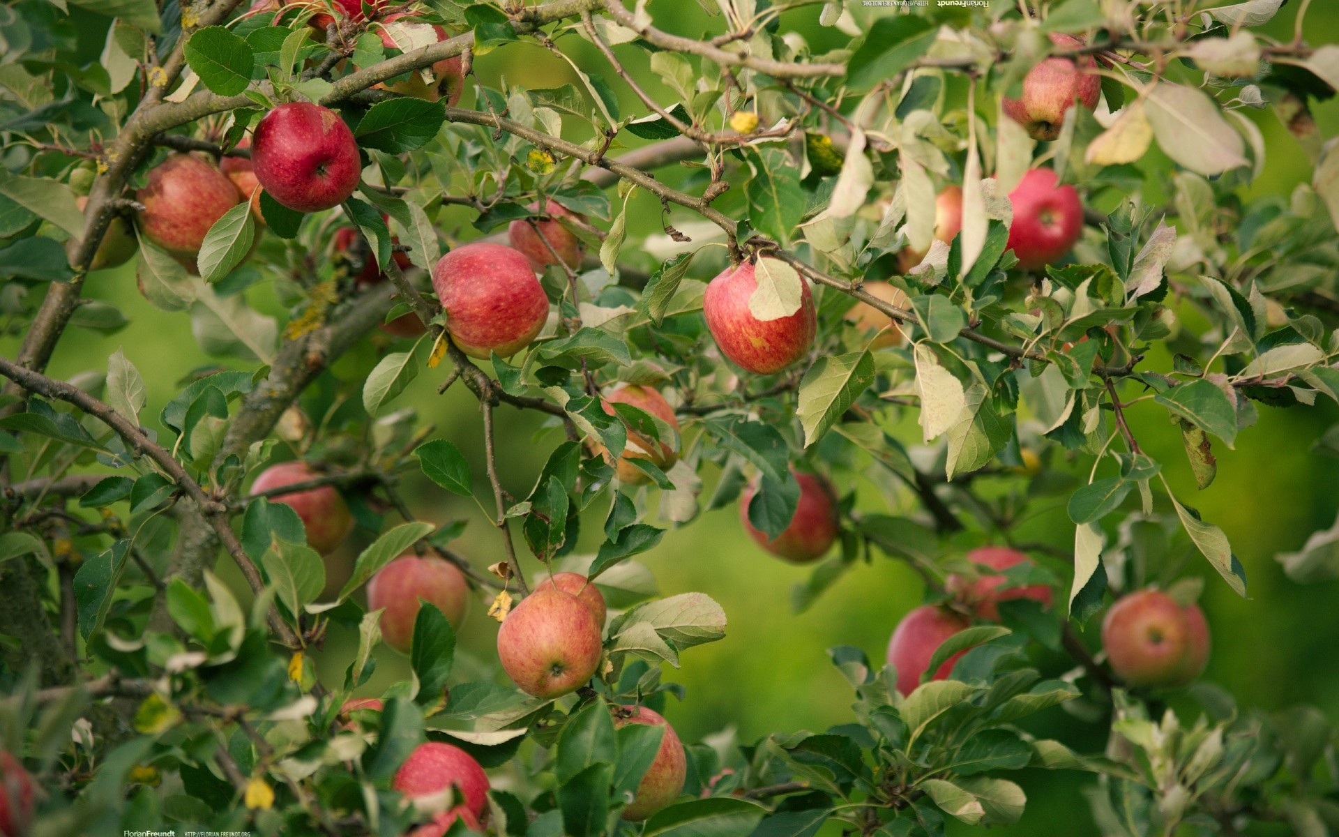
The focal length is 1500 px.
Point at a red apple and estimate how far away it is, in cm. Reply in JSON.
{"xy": [490, 299], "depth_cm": 94.5}
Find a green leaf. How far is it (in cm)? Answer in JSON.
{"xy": [679, 619], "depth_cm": 91.1}
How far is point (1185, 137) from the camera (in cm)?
72.1
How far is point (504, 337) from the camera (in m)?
0.955
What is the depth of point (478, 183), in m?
1.060
